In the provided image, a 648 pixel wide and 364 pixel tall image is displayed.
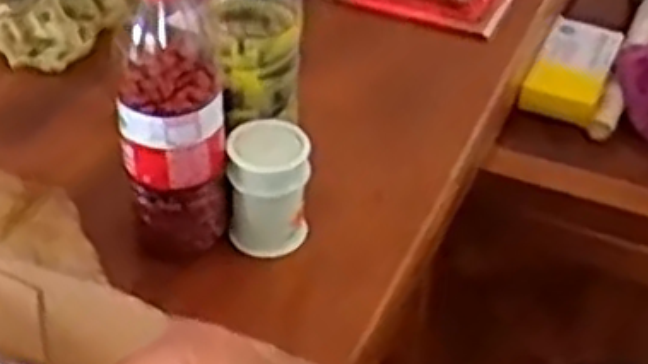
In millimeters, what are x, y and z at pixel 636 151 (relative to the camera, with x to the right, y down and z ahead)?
(257, -25, 923)

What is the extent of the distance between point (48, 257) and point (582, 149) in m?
0.48

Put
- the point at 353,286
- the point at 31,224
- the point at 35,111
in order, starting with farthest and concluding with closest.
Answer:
1. the point at 35,111
2. the point at 353,286
3. the point at 31,224

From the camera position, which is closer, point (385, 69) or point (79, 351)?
point (79, 351)

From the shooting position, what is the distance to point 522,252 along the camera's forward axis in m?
0.92

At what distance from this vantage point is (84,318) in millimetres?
517

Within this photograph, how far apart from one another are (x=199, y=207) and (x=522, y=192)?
327mm

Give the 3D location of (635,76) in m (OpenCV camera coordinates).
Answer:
(0.261, -0.088, 0.946)

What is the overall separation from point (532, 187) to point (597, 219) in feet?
0.19

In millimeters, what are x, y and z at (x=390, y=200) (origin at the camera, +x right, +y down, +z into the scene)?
(46, 14, 768)

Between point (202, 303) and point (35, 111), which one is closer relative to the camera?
point (202, 303)

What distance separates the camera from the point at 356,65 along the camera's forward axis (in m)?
0.87

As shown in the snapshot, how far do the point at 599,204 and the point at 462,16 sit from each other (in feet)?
0.63

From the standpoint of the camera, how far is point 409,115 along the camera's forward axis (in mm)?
831

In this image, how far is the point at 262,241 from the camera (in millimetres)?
694

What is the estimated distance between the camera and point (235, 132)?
2.266 ft

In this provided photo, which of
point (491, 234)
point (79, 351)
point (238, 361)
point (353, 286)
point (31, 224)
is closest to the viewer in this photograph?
point (238, 361)

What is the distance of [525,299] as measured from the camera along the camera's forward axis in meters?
0.94

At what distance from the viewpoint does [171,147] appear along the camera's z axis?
24.90 inches

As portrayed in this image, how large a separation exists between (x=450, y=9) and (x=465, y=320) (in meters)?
0.27

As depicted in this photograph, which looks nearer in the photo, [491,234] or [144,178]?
[144,178]

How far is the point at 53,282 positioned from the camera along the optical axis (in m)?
0.52

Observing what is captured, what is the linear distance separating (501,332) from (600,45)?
0.27m
